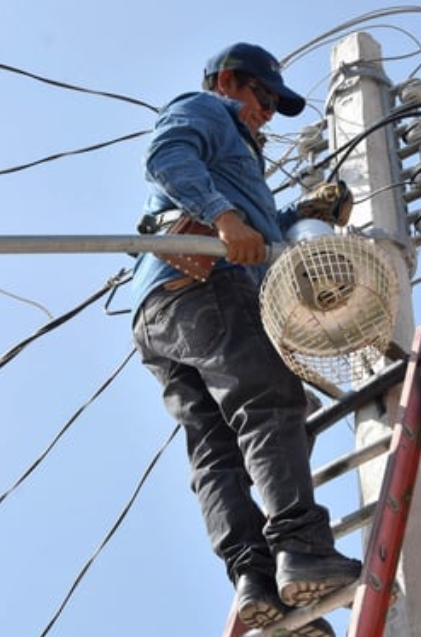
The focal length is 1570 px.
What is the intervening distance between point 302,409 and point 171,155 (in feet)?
2.78

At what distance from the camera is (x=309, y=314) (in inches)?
167

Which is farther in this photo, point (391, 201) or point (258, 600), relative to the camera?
point (391, 201)

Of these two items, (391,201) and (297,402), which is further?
(391,201)

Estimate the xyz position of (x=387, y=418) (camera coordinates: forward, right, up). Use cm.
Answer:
(477, 54, -30)

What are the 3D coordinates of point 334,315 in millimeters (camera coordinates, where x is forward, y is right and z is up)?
(4296, 341, 7)

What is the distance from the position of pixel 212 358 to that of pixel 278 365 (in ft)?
0.63

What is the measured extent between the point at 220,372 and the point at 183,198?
1.65 feet

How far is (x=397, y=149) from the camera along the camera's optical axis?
20.1 ft

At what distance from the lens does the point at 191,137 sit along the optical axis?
4.70 m

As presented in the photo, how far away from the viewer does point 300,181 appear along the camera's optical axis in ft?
21.2

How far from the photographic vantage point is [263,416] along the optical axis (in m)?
4.25

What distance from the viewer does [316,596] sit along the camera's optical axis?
4.02m

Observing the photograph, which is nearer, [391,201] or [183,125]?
[183,125]

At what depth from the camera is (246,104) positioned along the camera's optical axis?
5.21m

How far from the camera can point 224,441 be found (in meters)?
4.54

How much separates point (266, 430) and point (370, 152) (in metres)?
1.96

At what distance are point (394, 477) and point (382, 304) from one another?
48 cm

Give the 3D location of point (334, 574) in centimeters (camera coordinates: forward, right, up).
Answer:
(397, 32, -65)

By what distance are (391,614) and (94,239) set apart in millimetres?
1286

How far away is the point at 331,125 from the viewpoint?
6190 mm
